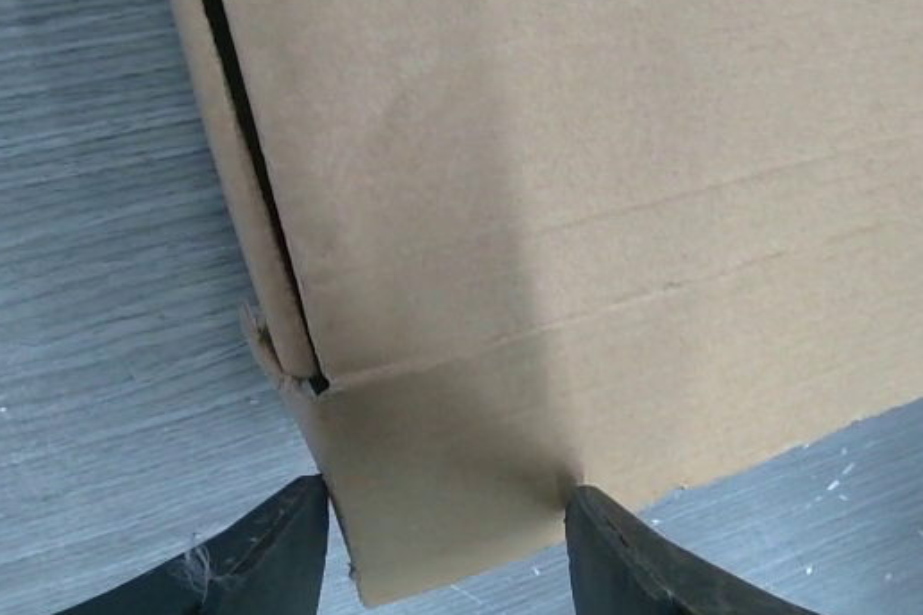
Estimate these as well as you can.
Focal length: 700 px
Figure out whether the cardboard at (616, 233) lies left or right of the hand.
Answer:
Right.
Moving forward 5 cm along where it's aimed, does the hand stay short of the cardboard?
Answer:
No.
